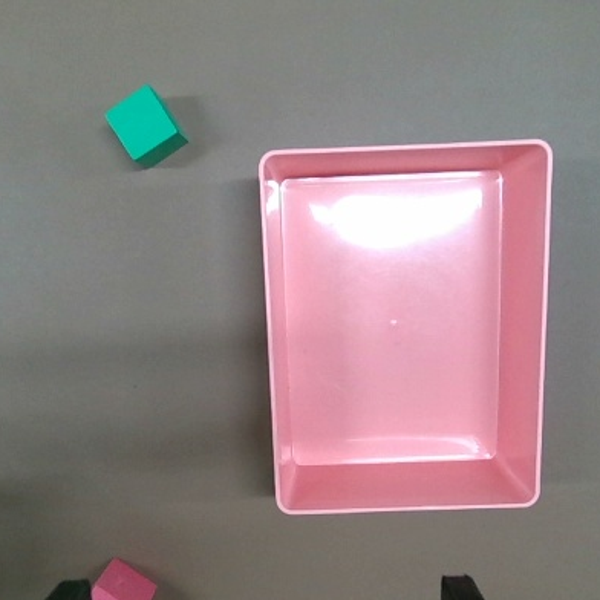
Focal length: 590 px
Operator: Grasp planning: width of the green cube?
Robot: About 50 millimetres.
